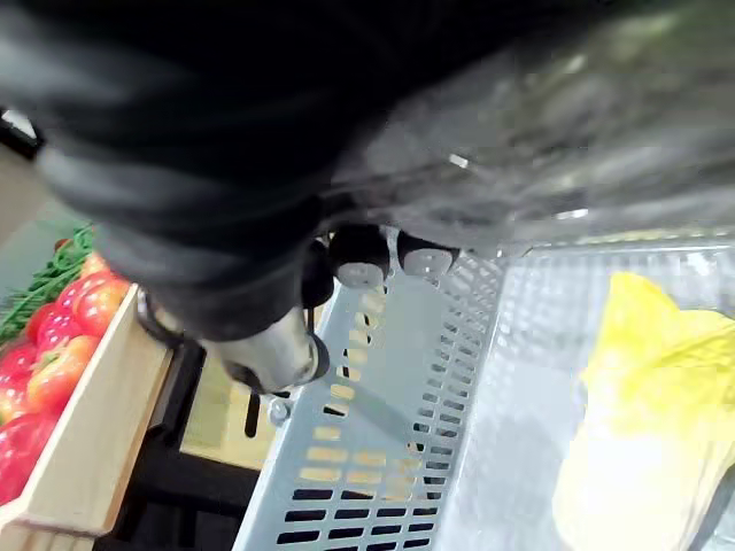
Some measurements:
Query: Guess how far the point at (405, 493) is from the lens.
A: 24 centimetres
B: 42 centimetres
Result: A
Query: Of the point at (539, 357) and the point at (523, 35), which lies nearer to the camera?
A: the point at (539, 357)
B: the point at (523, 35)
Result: B
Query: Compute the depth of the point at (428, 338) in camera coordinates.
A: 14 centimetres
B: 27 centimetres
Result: B
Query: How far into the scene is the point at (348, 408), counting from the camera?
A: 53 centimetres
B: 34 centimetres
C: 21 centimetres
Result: C
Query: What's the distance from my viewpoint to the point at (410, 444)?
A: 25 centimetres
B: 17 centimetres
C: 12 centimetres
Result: A
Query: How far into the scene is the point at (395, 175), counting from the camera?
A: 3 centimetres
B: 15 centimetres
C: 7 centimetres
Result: C
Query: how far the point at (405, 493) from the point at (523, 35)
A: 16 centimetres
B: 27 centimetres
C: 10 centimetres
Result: B
